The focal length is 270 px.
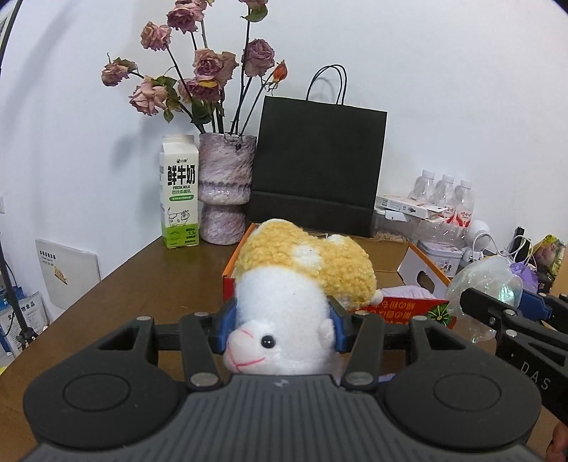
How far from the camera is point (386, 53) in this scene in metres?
0.50

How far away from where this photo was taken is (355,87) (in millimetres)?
544

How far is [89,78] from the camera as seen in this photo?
1.834 ft

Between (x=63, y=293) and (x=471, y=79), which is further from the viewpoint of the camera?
(x=63, y=293)

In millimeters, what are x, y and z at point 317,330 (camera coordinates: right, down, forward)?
(16, 42, 113)

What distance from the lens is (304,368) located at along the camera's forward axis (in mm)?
99

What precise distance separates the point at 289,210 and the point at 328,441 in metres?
0.51

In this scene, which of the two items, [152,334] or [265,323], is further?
[265,323]

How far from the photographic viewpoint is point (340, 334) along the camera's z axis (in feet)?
0.35

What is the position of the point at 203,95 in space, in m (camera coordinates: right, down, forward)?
(-0.140, -0.250, 0.408)

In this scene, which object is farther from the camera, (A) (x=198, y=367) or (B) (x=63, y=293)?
(B) (x=63, y=293)

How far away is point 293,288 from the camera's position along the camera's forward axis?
131 millimetres

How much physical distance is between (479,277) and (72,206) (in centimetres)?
103.7

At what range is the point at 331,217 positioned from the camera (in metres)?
0.53

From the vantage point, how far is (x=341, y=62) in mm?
526

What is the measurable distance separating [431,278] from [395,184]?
293mm

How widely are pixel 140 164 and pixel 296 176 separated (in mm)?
448

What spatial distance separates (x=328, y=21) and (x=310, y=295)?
67.3 cm

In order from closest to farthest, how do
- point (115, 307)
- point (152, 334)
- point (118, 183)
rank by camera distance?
point (152, 334) < point (115, 307) < point (118, 183)

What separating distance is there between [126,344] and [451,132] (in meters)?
0.75

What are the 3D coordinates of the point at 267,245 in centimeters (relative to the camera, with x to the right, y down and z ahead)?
(-0.9, 0.5, 15.2)

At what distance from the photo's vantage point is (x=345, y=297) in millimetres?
161

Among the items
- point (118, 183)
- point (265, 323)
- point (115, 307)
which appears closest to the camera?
point (265, 323)
